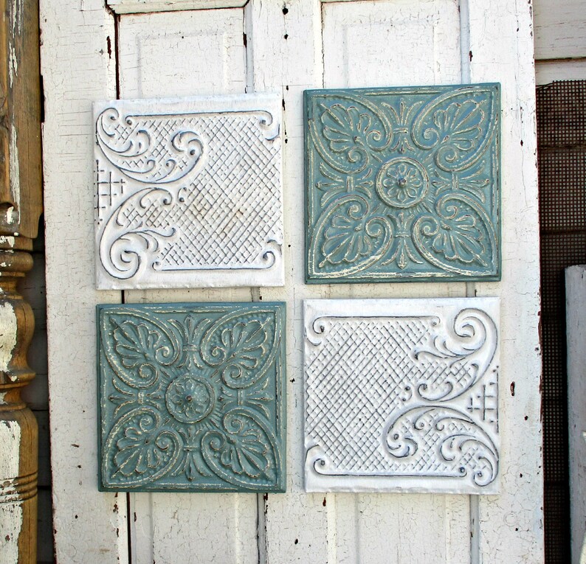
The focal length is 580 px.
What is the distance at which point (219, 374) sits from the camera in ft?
4.19

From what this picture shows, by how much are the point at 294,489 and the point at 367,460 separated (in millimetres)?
175

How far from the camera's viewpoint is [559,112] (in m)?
1.34

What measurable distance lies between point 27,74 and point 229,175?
0.50 metres

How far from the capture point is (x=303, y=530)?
4.20 ft

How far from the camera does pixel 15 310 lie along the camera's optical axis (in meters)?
1.26

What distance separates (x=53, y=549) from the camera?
136cm

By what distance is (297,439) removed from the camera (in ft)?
4.20

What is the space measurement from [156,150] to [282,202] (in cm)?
31

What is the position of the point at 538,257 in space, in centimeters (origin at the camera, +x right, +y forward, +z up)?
(53, 125, 5)

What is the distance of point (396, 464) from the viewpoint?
4.13 ft

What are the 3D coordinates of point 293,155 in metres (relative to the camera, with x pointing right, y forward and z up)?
(0.00, 1.29, 0.28)

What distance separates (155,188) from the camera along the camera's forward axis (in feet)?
4.26

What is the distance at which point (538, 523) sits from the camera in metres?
1.24

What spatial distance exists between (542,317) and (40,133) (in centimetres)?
122

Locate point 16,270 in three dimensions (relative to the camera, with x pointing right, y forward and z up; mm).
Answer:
(-609, 1279, 24)

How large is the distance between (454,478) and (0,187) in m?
1.14

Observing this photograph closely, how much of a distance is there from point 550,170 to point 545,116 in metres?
0.13
